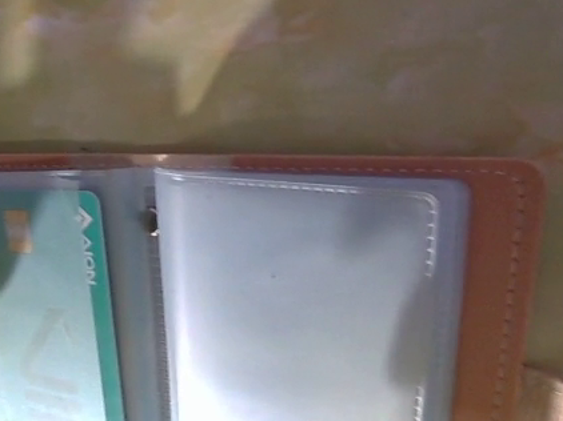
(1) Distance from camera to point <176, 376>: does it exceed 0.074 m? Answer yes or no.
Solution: yes
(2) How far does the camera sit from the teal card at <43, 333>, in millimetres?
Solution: 130 mm
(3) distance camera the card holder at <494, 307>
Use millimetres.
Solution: 104 mm
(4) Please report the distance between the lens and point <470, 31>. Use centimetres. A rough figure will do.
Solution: 10 cm
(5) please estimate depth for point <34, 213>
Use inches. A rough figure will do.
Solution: 5 in
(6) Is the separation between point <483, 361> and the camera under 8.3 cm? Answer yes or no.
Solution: no
